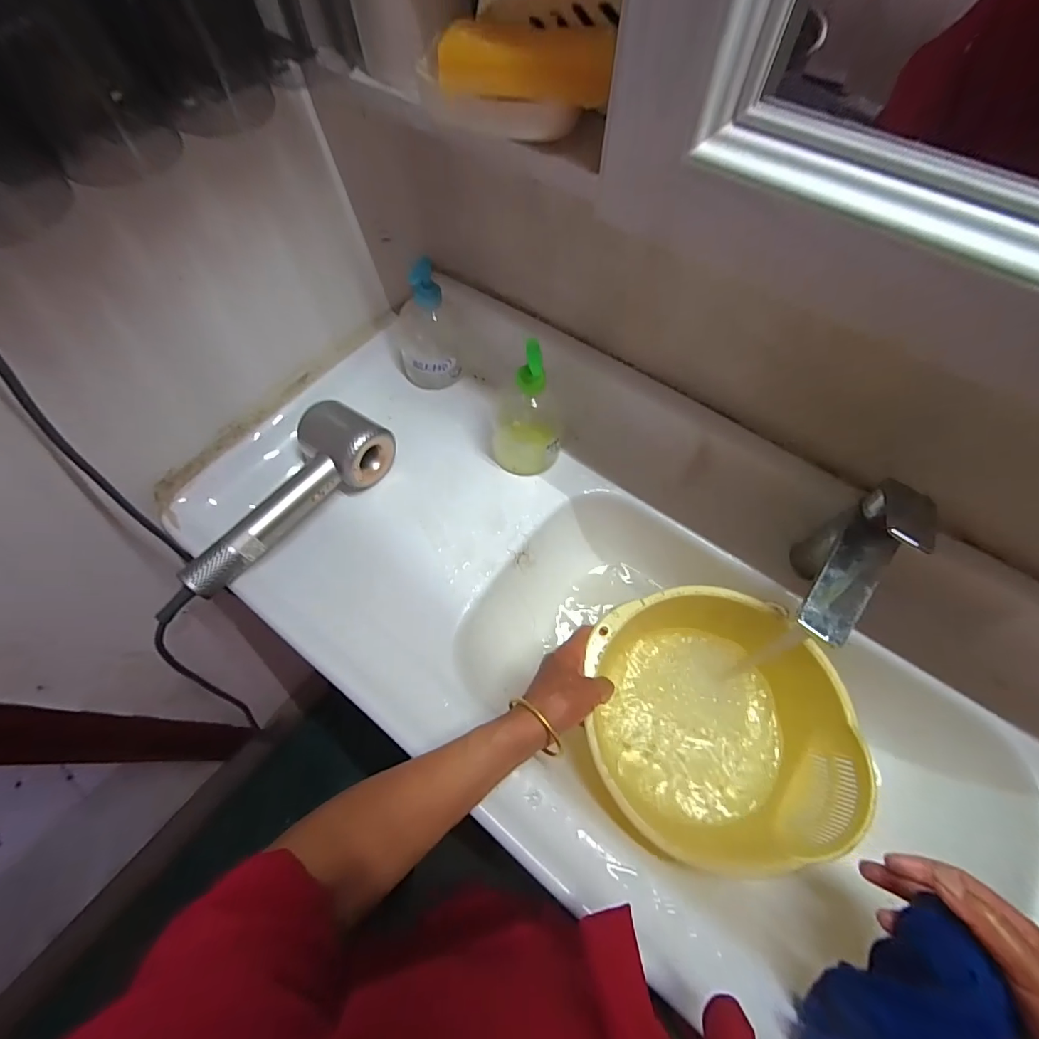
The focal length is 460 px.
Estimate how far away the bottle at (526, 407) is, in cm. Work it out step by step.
Endpoints: (528, 339), (528, 476)
True size ≈ 15.3 cm
Size in the image = 476 − 339 = 137 px
Depth = focal length × true size / size in the image = 460 × 15.3 / 137 = 51.4 cm
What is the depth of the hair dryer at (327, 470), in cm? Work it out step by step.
Endpoints: (349, 407), (201, 598)
True size ≈ 26.3 cm
Size in the image = √((349 − 201)² + (598 − 407)²) = 242 px
Depth = focal length × true size / size in the image = 460 × 26.3 / 242 = 50.0 cm
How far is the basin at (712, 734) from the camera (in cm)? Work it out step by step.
Endpoints: (585, 730), (861, 732)
True size ≈ 28.1 cm
Size in the image = √((861 − 585)² + (732 − 730)²) = 276 px
Depth = focal length × true size / size in the image = 460 × 28.1 / 276 = 46.8 cm
